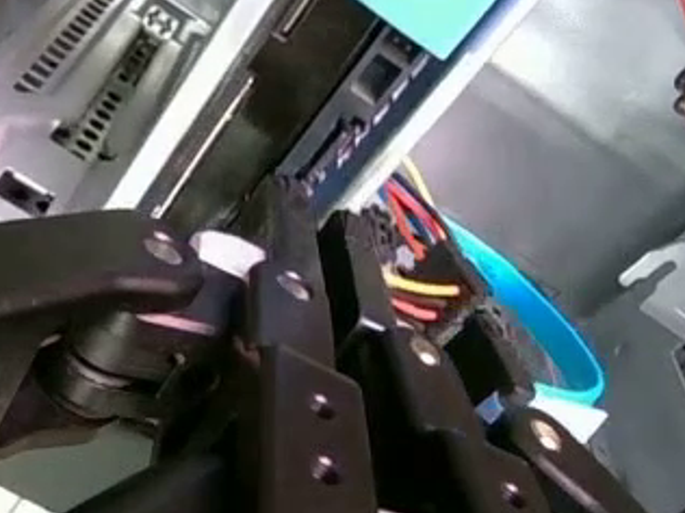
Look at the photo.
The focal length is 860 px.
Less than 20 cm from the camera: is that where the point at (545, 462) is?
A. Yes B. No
A. Yes
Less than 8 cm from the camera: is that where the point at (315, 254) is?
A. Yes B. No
B. No
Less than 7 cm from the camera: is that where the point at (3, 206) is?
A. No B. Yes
A. No
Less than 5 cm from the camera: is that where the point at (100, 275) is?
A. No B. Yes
A. No
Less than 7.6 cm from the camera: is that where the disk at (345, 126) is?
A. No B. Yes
A. No
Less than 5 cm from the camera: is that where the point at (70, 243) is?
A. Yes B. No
B. No
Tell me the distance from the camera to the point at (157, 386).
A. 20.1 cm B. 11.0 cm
B. 11.0 cm
